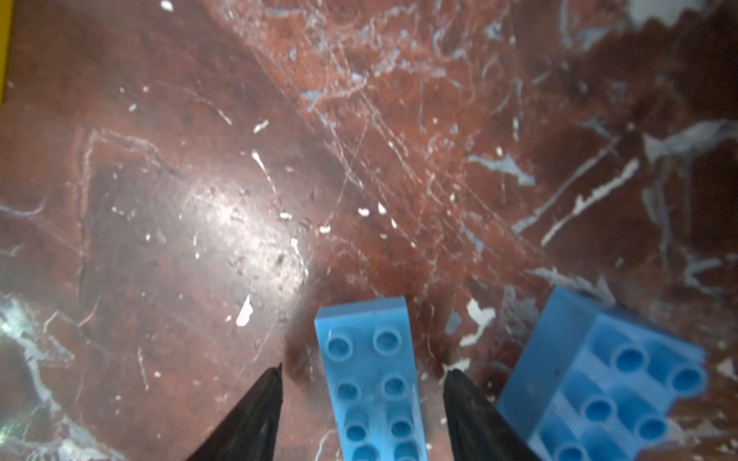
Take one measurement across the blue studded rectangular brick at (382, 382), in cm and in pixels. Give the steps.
Real span ≈ 3.0 cm
Edges: (329, 390), (416, 378)
Span in pixels = √((416 − 329)² + (390 − 378)²) = 88 px
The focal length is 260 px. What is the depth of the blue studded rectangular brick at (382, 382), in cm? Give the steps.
Depth = focal length × real span / span in pixels = 260 × 3.0 / 88 = 8.9 cm
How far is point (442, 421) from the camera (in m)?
0.104
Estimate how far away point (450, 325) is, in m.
0.095
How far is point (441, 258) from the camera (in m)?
0.090
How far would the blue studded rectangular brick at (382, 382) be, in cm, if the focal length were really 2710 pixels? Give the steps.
Depth = focal length × real span / span in pixels = 2710 × 3.0 / 88 = 92.4 cm
